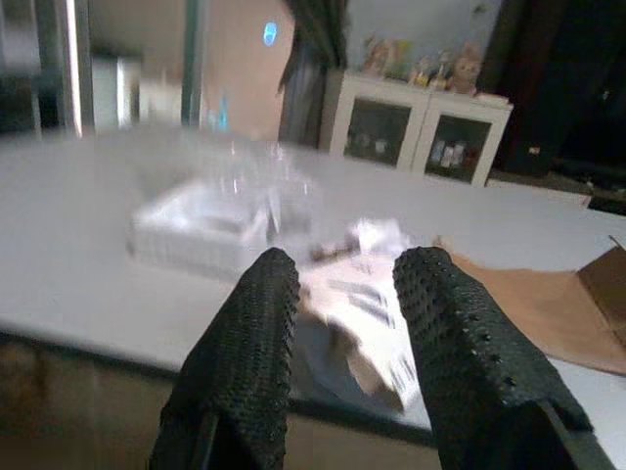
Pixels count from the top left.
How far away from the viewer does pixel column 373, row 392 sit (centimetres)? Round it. About 20 centimetres.
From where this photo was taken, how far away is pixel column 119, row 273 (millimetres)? Around 301 millimetres.
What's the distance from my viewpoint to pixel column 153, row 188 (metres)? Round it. Depth: 0.46 metres.
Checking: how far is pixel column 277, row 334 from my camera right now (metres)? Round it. Roughly 0.07 metres from the viewpoint.
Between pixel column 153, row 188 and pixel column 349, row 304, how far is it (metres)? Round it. roughly 0.33 metres
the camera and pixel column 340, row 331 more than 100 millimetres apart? Yes.
